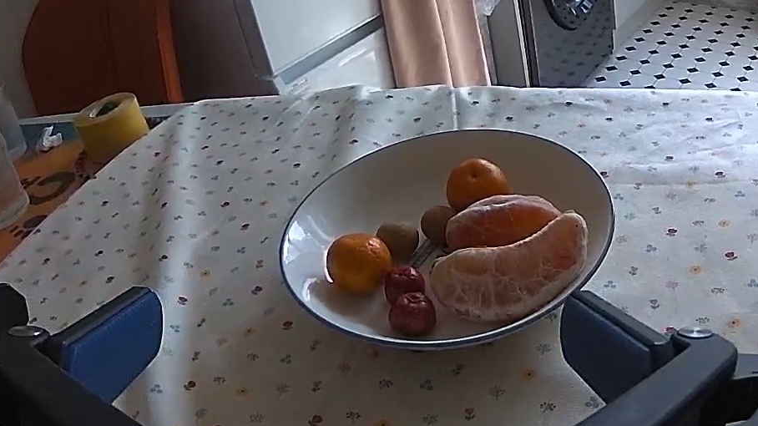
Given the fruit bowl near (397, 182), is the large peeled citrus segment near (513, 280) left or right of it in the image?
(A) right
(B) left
(A) right
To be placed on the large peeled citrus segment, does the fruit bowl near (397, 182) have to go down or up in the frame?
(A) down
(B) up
(A) down
